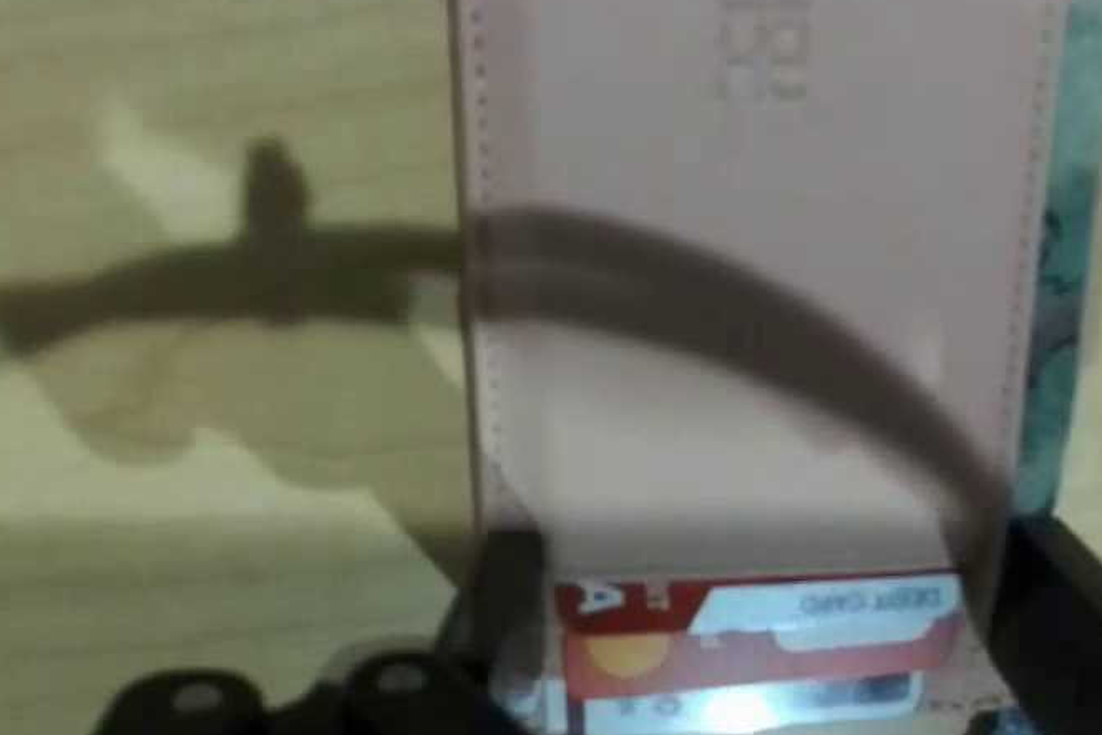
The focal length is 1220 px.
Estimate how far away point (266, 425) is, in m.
0.158
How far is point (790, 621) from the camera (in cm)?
16.2
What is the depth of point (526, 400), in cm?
14.9
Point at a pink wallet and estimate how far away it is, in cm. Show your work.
Pixel: (759, 47)
Endpoints: (467, 290), (1033, 290)
Span in the image = 1033 − 467 = 566 px
True span ≈ 6.9 cm
Distance = focal length × true span / span in the image = 1220 × 6.9 / 566 = 14.9 cm
